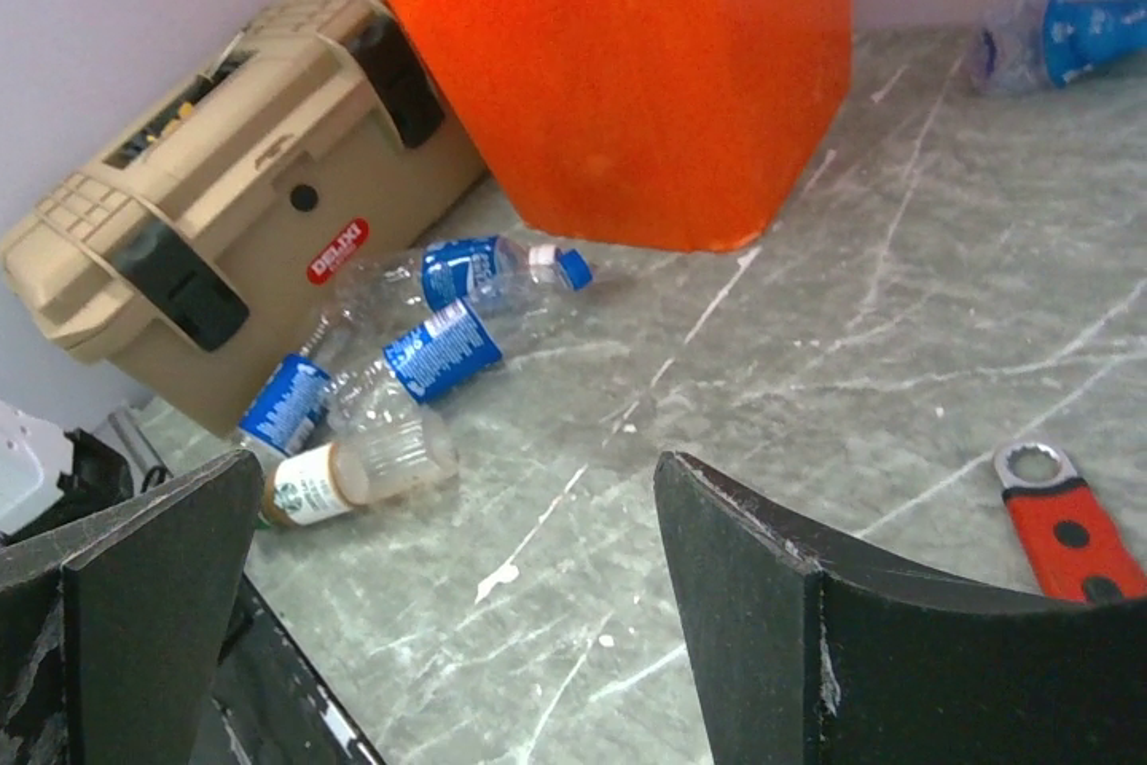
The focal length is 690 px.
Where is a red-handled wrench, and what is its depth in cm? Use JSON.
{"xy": [1088, 572], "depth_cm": 29.8}
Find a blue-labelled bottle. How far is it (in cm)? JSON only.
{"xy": [1045, 40], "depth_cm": 46.5}
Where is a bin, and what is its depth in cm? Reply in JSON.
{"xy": [647, 110], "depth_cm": 44.7}
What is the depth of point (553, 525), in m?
0.447
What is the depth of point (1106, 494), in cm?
32.5
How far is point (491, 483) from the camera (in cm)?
49.1
